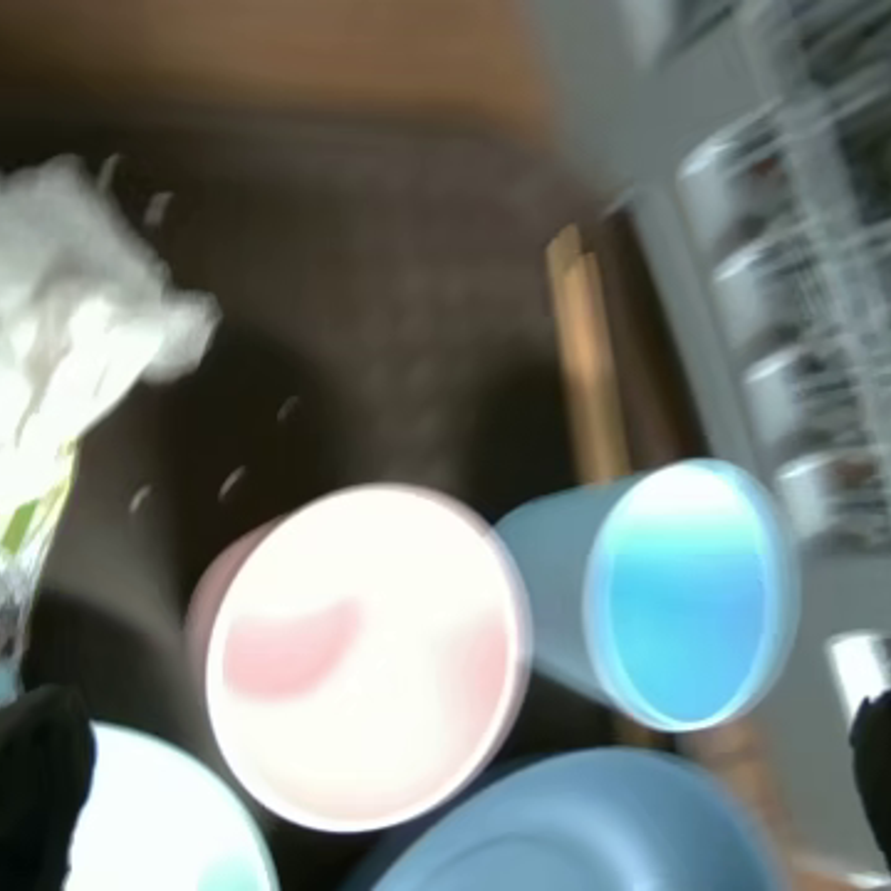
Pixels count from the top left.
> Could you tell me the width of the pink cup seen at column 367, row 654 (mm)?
77 millimeters
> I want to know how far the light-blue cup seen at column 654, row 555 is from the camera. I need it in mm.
273 millimeters
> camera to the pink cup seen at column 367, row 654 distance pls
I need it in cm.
22 centimeters
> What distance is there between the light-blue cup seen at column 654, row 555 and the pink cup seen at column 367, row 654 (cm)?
10 centimeters
